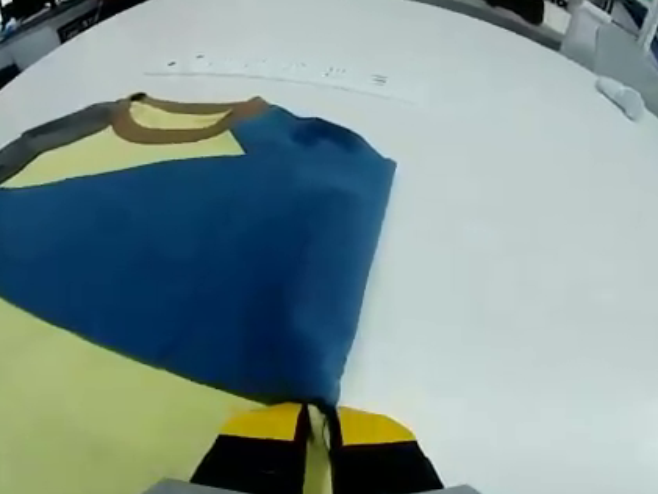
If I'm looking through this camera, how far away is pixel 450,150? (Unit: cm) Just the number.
22.9
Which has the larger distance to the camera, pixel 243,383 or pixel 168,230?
pixel 168,230
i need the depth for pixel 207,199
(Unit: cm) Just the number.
16.1
